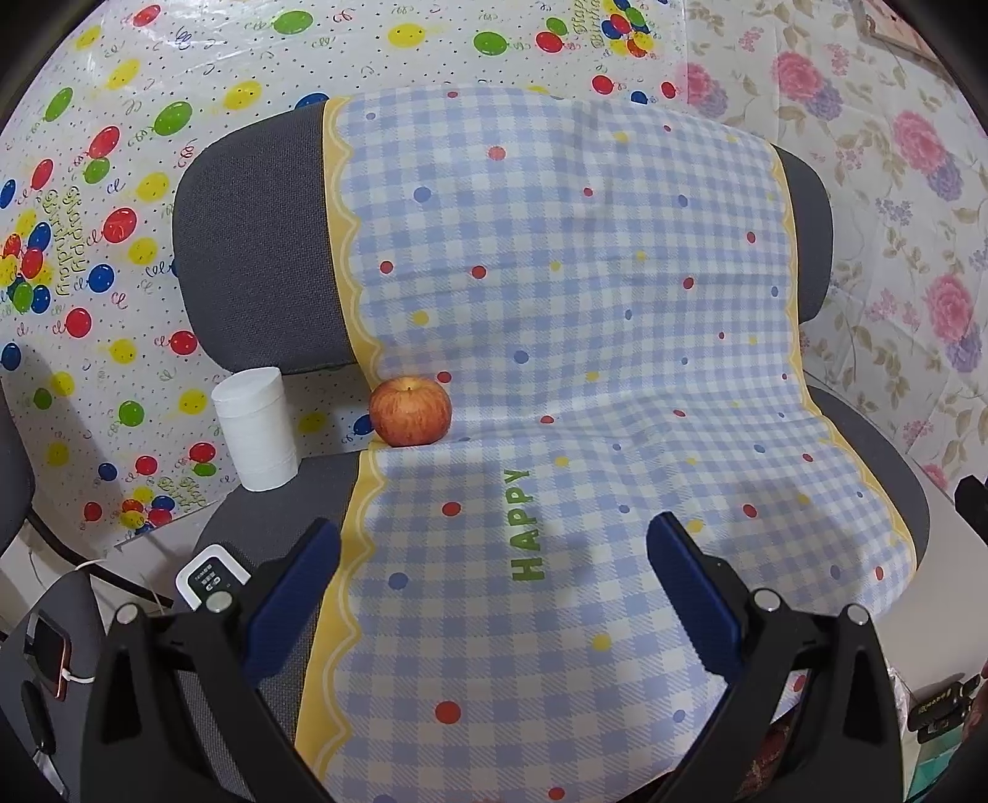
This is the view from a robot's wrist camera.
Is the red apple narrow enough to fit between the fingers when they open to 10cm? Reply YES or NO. YES
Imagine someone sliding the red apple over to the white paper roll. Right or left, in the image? left
